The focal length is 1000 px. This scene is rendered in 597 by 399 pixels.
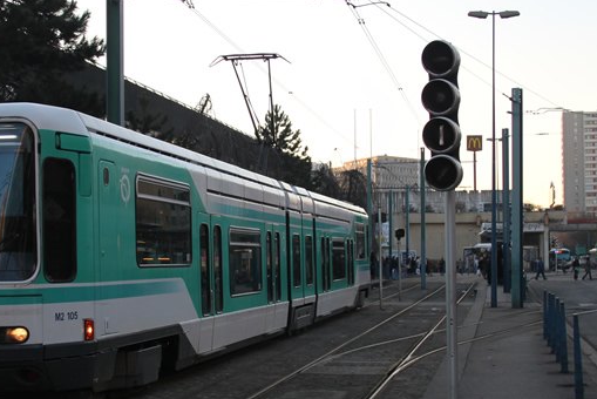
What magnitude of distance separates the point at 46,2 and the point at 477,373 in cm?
2023

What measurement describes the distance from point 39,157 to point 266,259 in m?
8.67

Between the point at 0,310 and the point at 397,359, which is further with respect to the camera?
the point at 397,359

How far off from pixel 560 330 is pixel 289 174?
63938 mm

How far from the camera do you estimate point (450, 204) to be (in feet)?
29.4

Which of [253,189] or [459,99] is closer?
[459,99]

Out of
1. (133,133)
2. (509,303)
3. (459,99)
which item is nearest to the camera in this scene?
(459,99)

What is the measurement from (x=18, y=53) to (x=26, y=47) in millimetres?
415

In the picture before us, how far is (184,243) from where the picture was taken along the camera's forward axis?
13.6 metres

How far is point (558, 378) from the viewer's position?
13.7m

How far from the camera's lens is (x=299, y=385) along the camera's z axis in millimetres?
13490

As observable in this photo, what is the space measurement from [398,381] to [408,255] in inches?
2452

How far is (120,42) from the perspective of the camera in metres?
16.8

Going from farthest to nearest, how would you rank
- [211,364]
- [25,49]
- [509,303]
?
1. [509,303]
2. [25,49]
3. [211,364]

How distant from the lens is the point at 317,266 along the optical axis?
77.1ft

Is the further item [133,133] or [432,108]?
[133,133]

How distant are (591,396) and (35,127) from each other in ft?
23.1

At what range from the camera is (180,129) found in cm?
5621

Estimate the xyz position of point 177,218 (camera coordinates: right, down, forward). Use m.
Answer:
(-1.61, 0.26, 13.35)

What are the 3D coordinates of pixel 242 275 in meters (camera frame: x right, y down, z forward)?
(-0.93, 1.24, 16.47)

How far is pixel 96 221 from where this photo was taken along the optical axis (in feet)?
34.9

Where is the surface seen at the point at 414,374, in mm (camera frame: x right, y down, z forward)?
(1699, 2570, 14787)

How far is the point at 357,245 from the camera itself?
1170 inches
